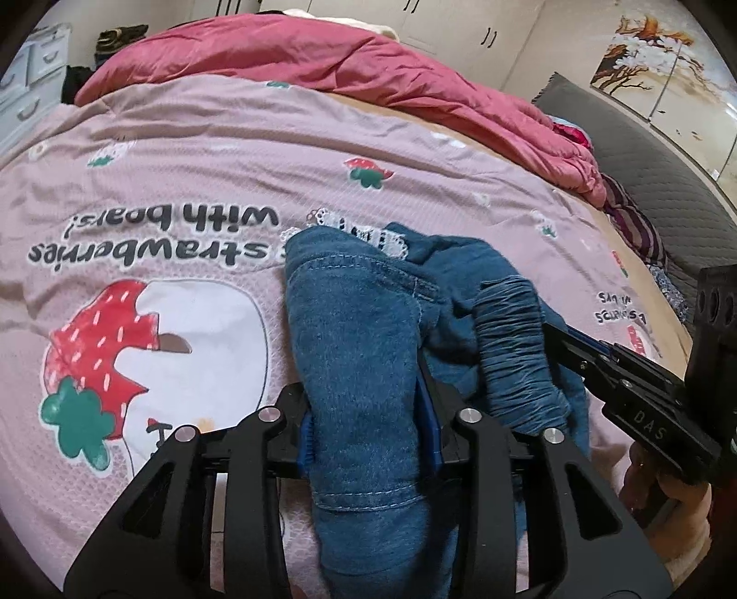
Prompt: Does the ruched elastic waistband located at [511, 345] or the pink bedspread located at [184, 161] sit farther from the camera? Reply in plain English.
Response: It's the pink bedspread.

Prompt: How far back from the lens is the surface at [146, 431]? Reply in plain English.
Response: Approximately 90 millimetres.

Prompt: For this image, determine the depth of the surface at [513, 444]. Reply in plain English.
Response: Close to 67 millimetres.

Prompt: how far is the surface at [536, 439] from the pink bedspread located at [184, 161] in real life
Reply in plain English.
Response: Straight line: 304 millimetres.

Prompt: Distance, the ruched elastic waistband located at [511, 345] to the surface at [513, 444]? Reply in plain English.
Response: roughly 58 millimetres

